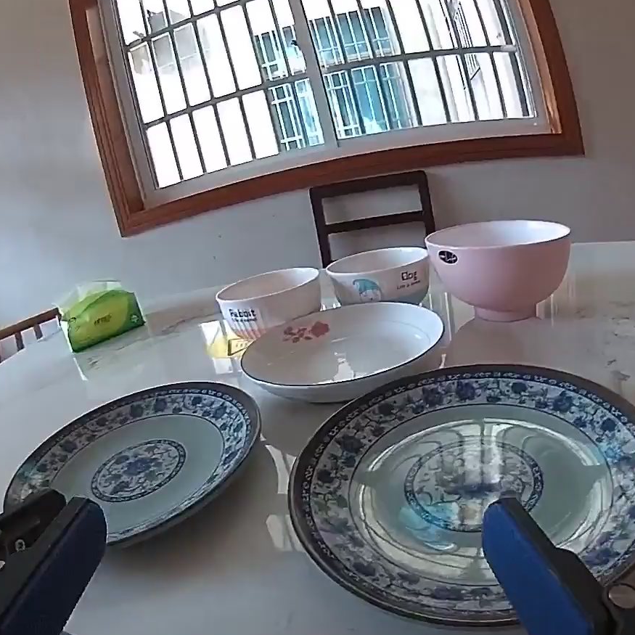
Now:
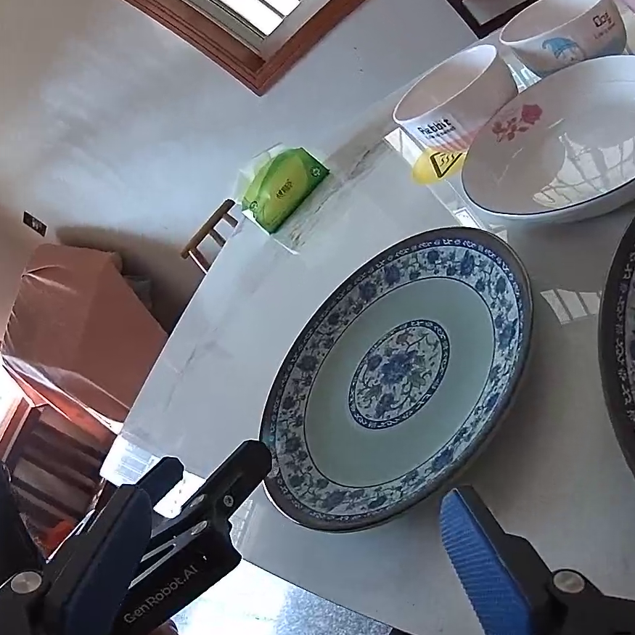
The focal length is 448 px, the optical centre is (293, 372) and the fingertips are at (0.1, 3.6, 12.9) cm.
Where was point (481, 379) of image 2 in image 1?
[200, 482]
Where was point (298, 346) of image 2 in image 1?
[65, 431]
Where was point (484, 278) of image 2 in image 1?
[228, 422]
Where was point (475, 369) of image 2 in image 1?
[198, 475]
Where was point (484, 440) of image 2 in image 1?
[186, 513]
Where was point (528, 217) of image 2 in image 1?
[279, 387]
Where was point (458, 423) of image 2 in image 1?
[173, 505]
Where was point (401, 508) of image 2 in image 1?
[111, 549]
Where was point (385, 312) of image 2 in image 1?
[144, 429]
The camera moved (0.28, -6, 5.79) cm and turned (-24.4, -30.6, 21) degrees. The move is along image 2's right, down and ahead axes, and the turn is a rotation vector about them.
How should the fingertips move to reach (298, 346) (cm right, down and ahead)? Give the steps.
Same point in image 1: (65, 431)
Lens distortion: too large to triangulate
Depth ≈ 33.5 cm
Right of the camera = (x − centre x) × depth ÷ focal length = (298 − 293) × 33.5 ÷ 448 = 0.4 cm
Down from the camera = (y − centre y) × depth ÷ focal length = (346 − 372) × 33.5 ÷ 448 = -1.9 cm
Offset = (right, down, depth) − fingertips = (0.4, -1.9, 33.5) − (0.1, 3.6, 12.9) = (0.3, -5.5, 20.6) cm
Would the fingertips close on that exact spot? no
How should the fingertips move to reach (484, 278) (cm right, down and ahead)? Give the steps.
Same point in image 1: (228, 422)
Lens distortion: too large to triangulate
Depth ≈ 22.7 cm
Right of the camera ≈ 10.5 cm
Down from the camera ≈ -5.2 cm
Offset = (right, down, depth) − fingertips = (10.5, -5.2, 22.7) − (0.1, 3.6, 12.9) = (10.4, -8.8, 9.8) cm
Would the fingertips close on that exact spot? no
